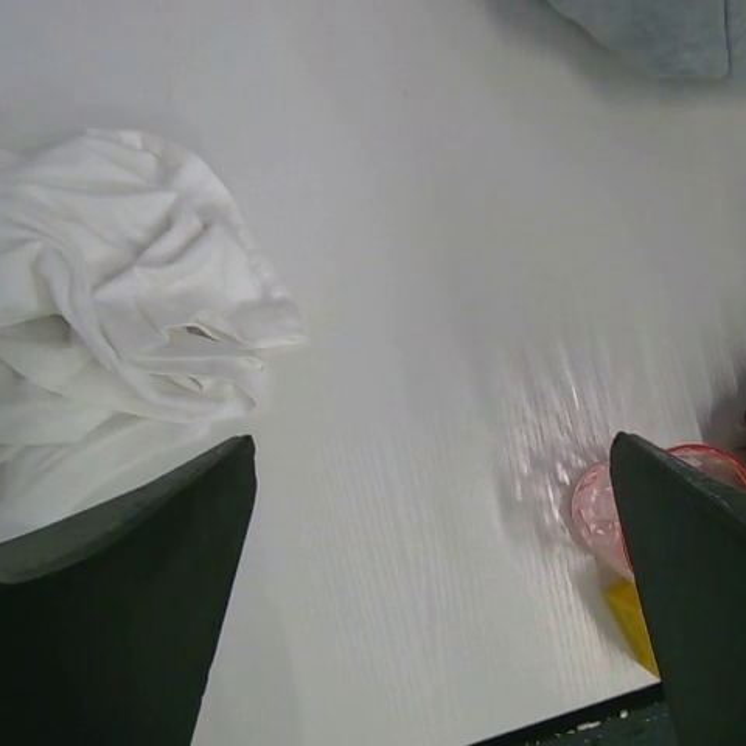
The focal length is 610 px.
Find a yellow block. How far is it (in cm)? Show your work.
Pixel: (623, 597)
Edge pixels: (618, 583), (641, 664)
Size in pixels = √((641 − 618)² + (664 − 583)²) = 84 px
Actual size ≈ 5.3 cm
Distance = focal length × actual size ÷ size in pixels = 610 × 5.3 ÷ 84 = 38.5 cm
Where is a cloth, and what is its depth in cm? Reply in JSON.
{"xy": [115, 311], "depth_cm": 29.5}
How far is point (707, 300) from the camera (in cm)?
42.7
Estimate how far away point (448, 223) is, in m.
0.400
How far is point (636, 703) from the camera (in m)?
0.385
